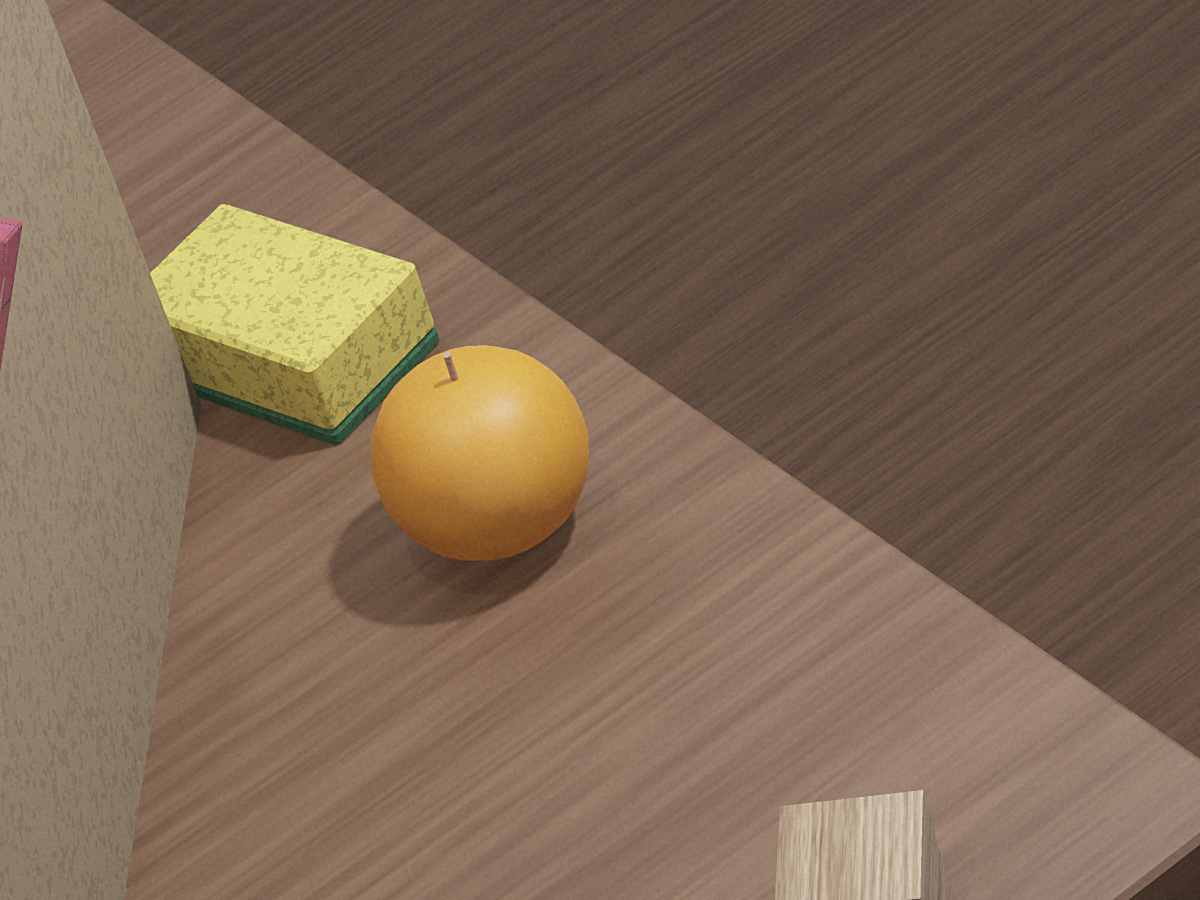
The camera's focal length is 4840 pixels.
Query: How far from the camera would you say the sponge @ (292, 321) is?
Result: 5.3 feet
Query: Say the depth of the spot at pixel (445, 156).
Result: 10.2 feet
Query: Tell me how far into the scene the spot at pixel (48, 433) sits, measured from the camera.
Result: 4.8 feet
Query: How long would a straight line from the spot at pixel (129, 409) to the spot at pixel (48, 433) be?
Result: 0.3 feet
Query: Tell me how far into the scene the spot at pixel (573, 404) sits, measured from the camera.
Result: 5.0 feet
Query: The sponge @ (292, 321) is how far from the spot at pixel (573, 404)?
Result: 0.4 feet
Query: Checking: how far is the spot at pixel (835, 826) from my camera right now?
Result: 4.5 feet
Query: How much is the distance from the spot at pixel (445, 156) to the spot at pixel (818, 721)?
Result: 5.5 feet
